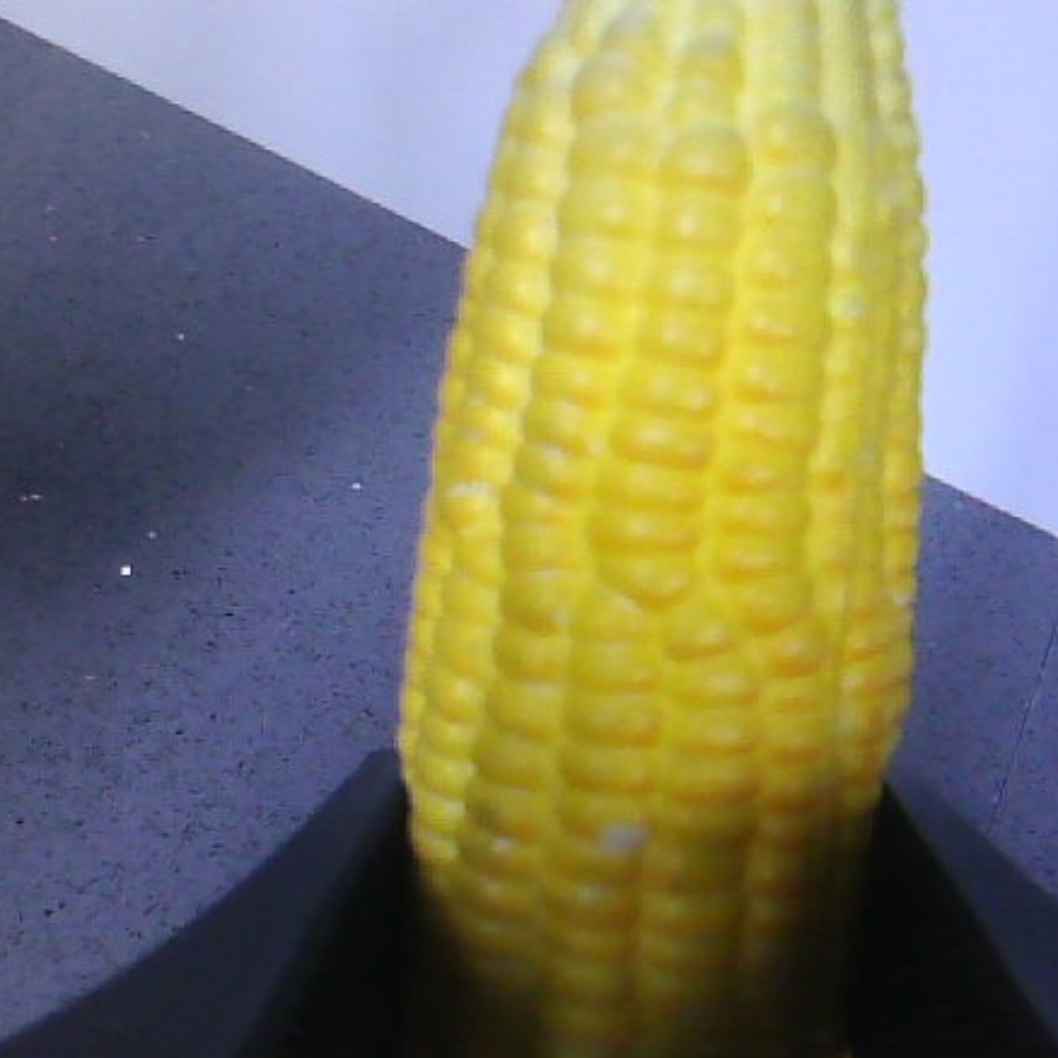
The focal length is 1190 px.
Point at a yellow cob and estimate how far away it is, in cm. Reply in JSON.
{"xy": [660, 650], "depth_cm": 9.5}
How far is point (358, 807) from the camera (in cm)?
10.1
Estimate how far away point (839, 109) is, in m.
0.09
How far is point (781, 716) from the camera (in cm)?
9.7
